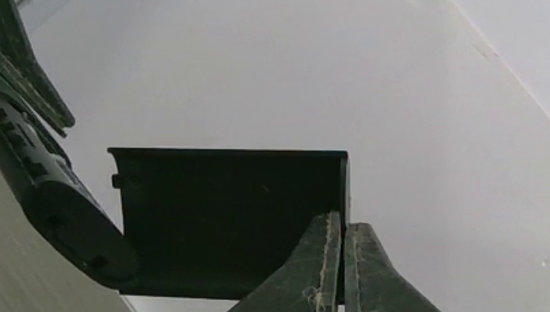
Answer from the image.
### Please compute the straight-line distance between pixel [415, 238] and the flat black panel @ [227, 221].
A) 38.9 centimeters
B) 63.6 centimeters
C) 23.8 centimeters
B) 63.6 centimeters

### Please compute the straight-line distance between pixel [255, 309] and pixel [37, 182].
A) 7.0 centimeters
B) 17.8 centimeters
C) 11.2 centimeters
D) 4.4 centimeters
A) 7.0 centimeters

### Please compute the straight-line distance between pixel [137, 75] and pixel [506, 126].
A) 79.3 centimeters
B) 50.9 centimeters
C) 32.7 centimeters
B) 50.9 centimeters

